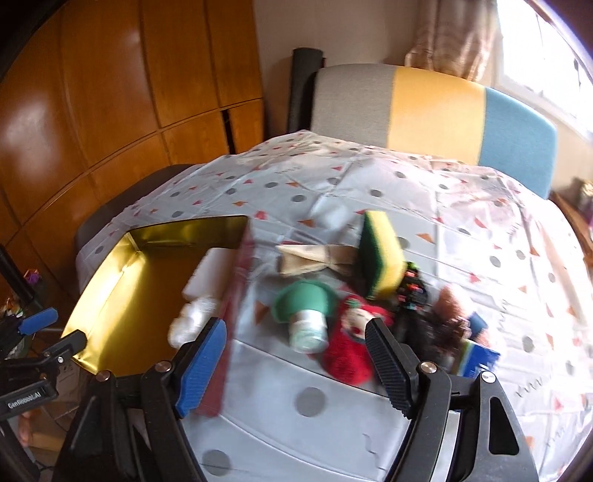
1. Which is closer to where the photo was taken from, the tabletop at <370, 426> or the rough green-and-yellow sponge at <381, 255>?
The tabletop
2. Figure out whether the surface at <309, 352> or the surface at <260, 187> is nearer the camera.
The surface at <309, 352>
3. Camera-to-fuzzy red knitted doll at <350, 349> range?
20.6 cm
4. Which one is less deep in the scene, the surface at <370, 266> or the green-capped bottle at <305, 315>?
The green-capped bottle at <305, 315>
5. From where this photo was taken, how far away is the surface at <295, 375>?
21.3 cm
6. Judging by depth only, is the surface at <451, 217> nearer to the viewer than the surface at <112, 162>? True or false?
True
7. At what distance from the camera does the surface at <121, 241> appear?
34.7 cm
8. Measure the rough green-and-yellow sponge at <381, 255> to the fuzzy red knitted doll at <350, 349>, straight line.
10.4 cm
